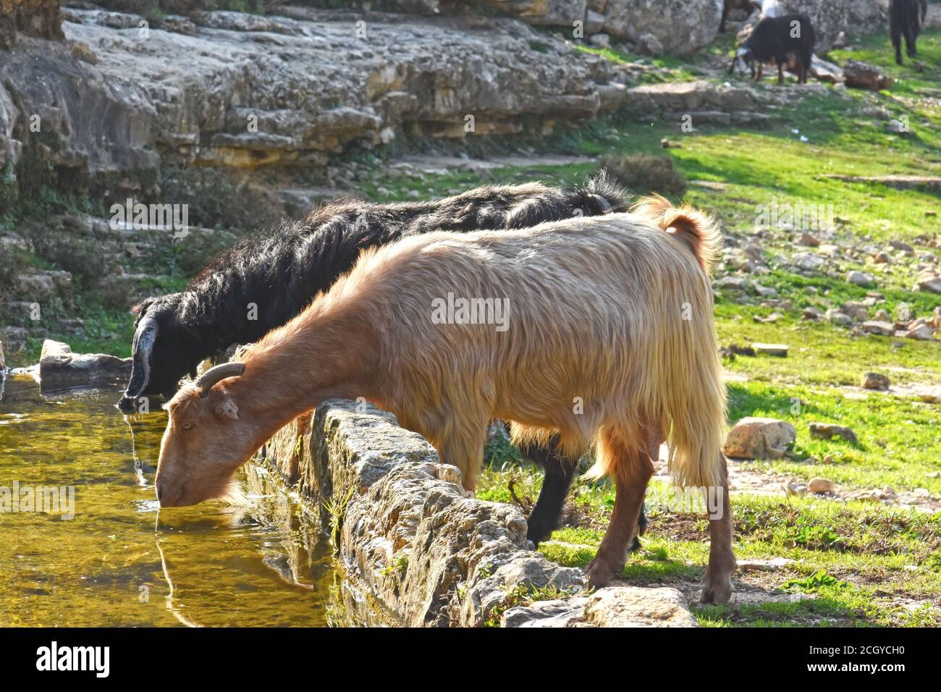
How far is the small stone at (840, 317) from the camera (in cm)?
1474.2
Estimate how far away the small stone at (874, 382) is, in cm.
1204.7
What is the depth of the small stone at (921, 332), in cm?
1440.6
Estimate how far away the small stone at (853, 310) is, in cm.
1510.2
